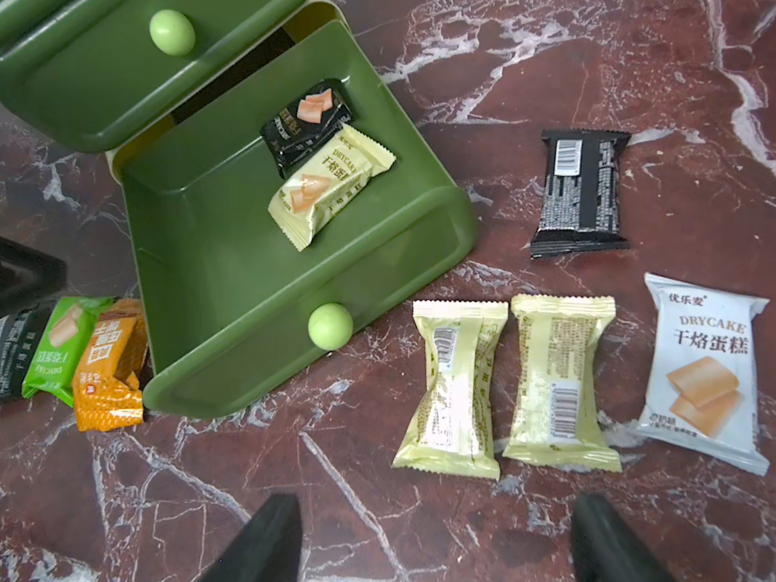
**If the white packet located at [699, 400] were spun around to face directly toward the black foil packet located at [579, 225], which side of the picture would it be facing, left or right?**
left

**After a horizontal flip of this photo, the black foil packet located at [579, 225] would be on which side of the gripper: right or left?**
left

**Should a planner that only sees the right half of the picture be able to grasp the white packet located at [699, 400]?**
yes

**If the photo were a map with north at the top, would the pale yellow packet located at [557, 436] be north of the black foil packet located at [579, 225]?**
no

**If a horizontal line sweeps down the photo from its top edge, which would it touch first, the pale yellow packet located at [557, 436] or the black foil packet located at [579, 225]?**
the black foil packet

